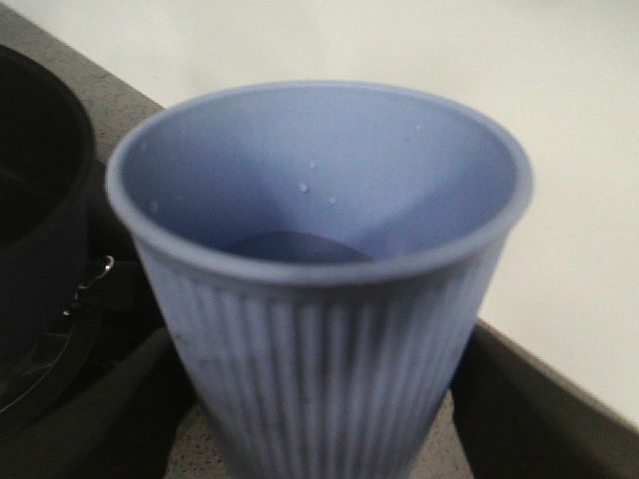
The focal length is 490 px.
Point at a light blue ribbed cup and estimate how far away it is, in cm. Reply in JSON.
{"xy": [320, 351], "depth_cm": 8.0}
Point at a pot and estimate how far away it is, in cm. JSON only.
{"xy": [47, 147], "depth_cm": 27.2}
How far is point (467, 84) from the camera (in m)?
0.337
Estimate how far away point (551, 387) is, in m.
0.085
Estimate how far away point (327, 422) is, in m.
0.094
